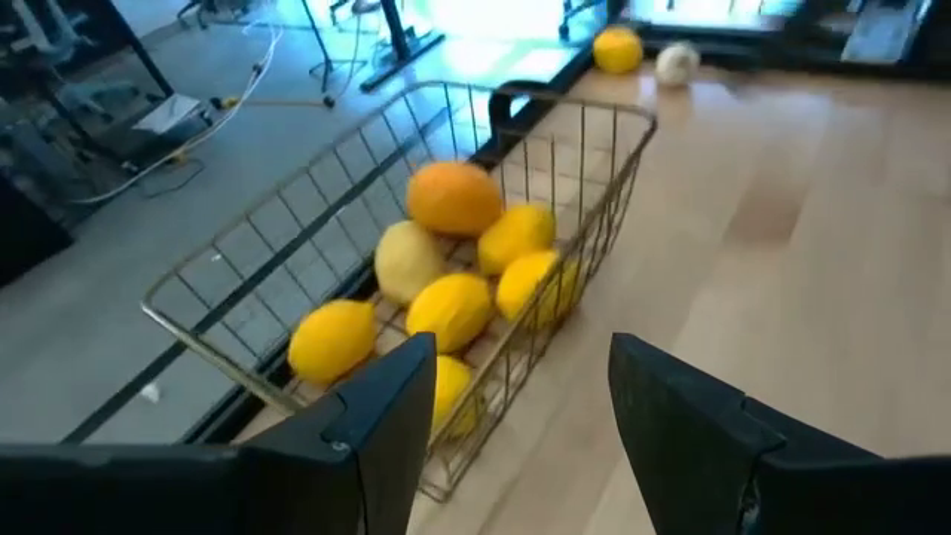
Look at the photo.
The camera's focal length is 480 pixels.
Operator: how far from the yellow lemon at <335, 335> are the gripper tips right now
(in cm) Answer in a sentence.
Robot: Distance is 26.2 cm.
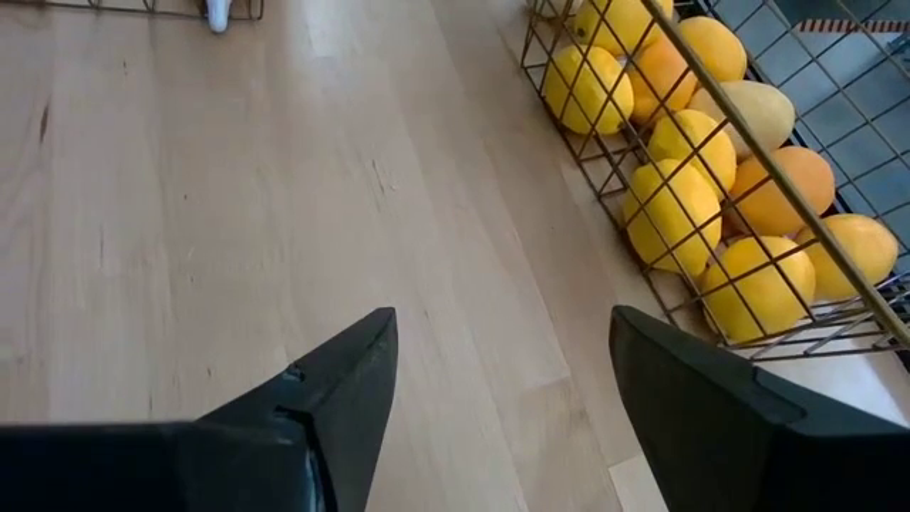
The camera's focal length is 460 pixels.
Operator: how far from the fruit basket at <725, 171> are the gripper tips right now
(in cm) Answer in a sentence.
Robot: Distance is 24.3 cm.
